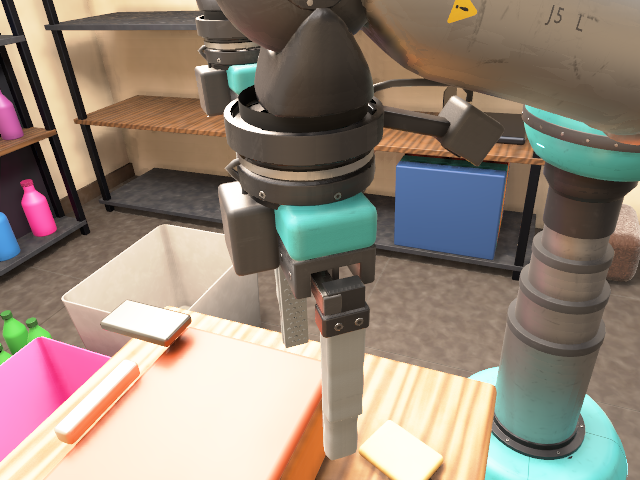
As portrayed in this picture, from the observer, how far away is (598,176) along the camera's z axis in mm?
658

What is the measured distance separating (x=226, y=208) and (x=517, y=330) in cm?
76.5

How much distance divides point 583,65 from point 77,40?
316.4 centimetres

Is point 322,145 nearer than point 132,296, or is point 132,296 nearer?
point 322,145

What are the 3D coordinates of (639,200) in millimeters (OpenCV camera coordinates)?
(1422, -176, 2205)

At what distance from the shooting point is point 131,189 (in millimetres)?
2950

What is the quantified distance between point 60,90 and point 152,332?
8.789 ft

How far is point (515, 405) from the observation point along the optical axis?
36.38 inches

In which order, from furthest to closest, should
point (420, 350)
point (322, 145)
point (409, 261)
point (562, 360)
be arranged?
point (409, 261) > point (420, 350) > point (562, 360) > point (322, 145)

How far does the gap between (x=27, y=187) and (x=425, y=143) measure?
1.865m

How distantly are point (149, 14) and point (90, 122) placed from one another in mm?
632

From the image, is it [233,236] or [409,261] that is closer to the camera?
[233,236]

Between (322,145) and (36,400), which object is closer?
(322,145)

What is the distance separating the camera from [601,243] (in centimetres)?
74.9

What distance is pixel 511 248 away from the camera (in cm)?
216.1

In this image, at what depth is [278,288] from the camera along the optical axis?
0.322 m

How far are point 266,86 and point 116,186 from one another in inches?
129.08

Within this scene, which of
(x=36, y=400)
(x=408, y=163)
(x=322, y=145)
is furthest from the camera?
(x=408, y=163)

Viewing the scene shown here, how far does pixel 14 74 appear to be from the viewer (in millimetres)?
2296

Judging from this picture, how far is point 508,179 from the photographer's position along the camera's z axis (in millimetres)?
2385

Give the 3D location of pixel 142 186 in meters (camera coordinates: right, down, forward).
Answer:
(-1.067, -0.322, 2.980)

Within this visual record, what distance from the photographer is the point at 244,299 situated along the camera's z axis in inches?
67.84

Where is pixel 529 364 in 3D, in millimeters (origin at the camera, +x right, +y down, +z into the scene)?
(364, 217, 862)
